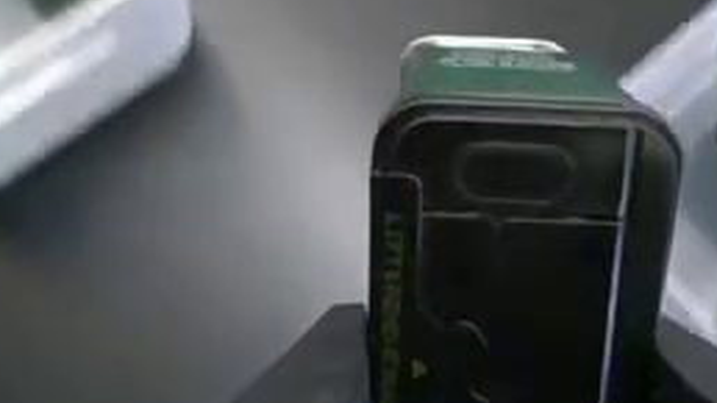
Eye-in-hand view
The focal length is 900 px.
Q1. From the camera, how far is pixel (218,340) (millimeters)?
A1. 353 mm.

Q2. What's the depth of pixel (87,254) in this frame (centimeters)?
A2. 36.4 cm.

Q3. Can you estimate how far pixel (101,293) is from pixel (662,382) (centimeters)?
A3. 30.3 cm.

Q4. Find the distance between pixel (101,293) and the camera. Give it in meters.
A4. 0.359 m.

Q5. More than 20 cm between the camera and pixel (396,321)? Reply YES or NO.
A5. NO.

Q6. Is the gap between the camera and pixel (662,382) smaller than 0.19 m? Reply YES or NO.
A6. YES.

